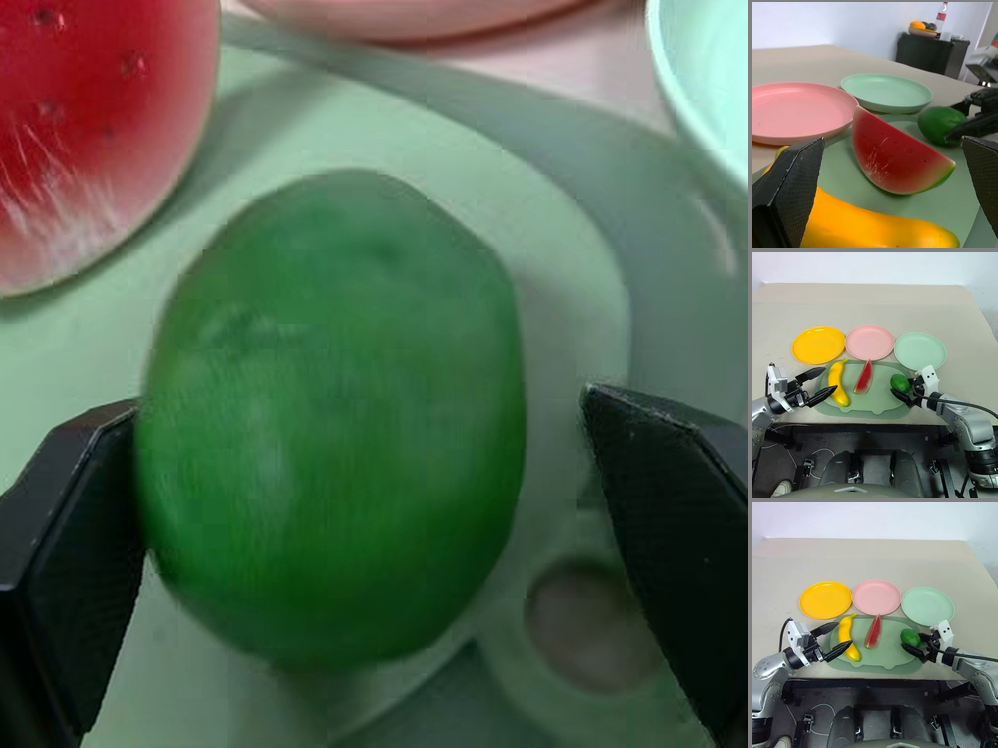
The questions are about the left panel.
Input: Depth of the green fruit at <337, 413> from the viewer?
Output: about 0.070 m
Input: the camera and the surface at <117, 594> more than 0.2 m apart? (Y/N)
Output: N
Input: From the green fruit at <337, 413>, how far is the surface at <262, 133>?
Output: about 0.131 m
